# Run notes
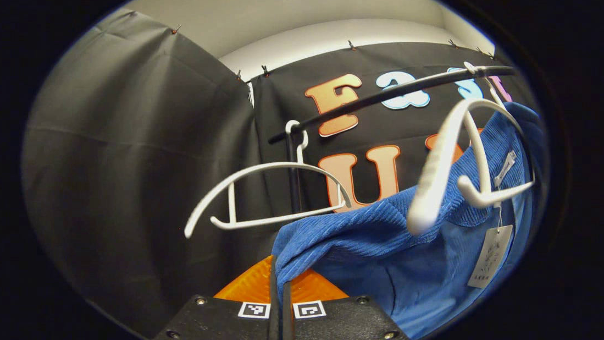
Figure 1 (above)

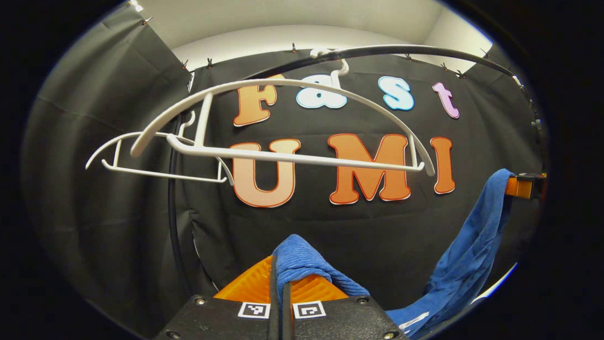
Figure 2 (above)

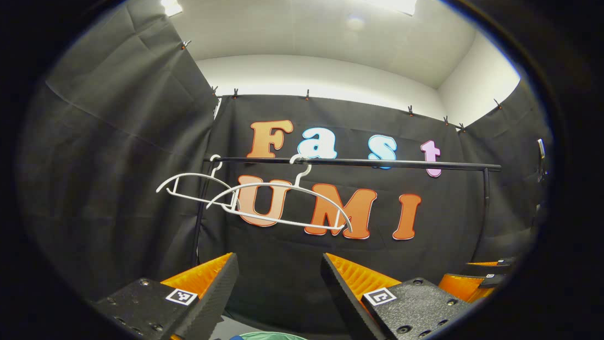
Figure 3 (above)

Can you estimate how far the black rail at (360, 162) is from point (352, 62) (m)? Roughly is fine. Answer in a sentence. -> From point (352, 62) to the black rail at (360, 162) it is 2.23 meters.
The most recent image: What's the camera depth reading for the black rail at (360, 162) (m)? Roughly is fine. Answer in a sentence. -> Measured from the camera, the black rail at (360, 162) is 0.39 meters away.
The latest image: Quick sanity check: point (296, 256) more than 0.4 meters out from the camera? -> yes
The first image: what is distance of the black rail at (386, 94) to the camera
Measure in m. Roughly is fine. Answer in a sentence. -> The estimated depth of the black rail at (386, 94) from the camera is 0.20 meters.
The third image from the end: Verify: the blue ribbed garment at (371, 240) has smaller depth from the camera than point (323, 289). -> no
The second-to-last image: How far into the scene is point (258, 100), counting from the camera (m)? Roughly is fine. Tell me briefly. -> Measured from the camera, point (258, 100) is 0.75 meters away.
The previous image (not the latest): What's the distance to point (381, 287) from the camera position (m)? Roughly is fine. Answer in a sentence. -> From where the picture was taken, point (381, 287) is about 0.63 meters away.
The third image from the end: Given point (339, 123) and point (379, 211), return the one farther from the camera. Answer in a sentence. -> Checking point (339, 123) against point (379, 211), the farther from the camera turns out to be point (339, 123).
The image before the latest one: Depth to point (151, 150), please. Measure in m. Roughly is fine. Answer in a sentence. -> The distance from the camera to point (151, 150) comes out to 0.54 meters.
